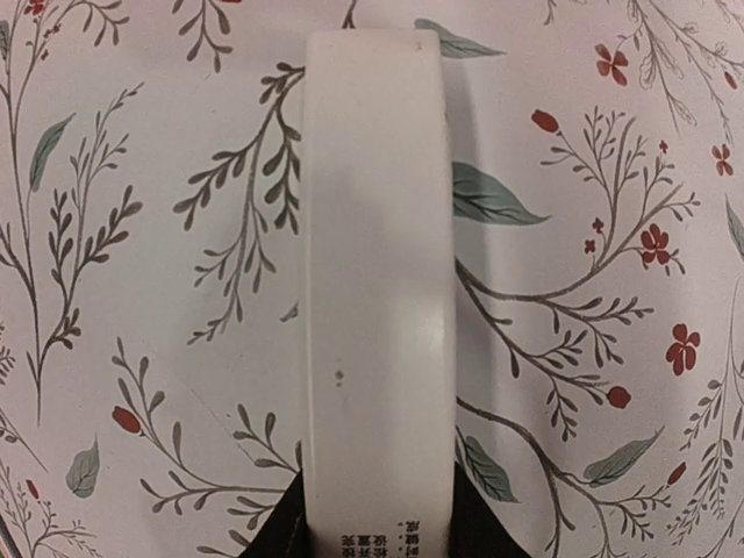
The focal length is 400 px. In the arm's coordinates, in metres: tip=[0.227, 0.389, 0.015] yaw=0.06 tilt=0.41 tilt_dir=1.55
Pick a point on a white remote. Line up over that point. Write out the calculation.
White remote: pixel (378, 276)
Spot straight below the gripper: (378, 481)
Error right in the picture: about 0.000 m
Error up in the picture: about 0.053 m
Picture right, in the arm's axes = (cos(yaw), sin(yaw)) = (cos(0.06), sin(0.06)) = (0.998, 0.060)
Picture up, in the arm's axes = (-sin(yaw), cos(yaw)) = (-0.060, 0.998)
Move = error right * picture right + error up * picture up = 0.000 * (0.998, 0.060) + 0.053 * (-0.060, 0.998) = (-0.003, 0.053) m
Target = tip + move = (0.227, 0.389) + (-0.003, 0.053) = (0.224, 0.442) m
Distance to move = sqrt((-0.003)^2 + 0.053^2) = 0.053 m
Lined up to begin with (within 0.02 m)? 0.053 >= 0.02, so no
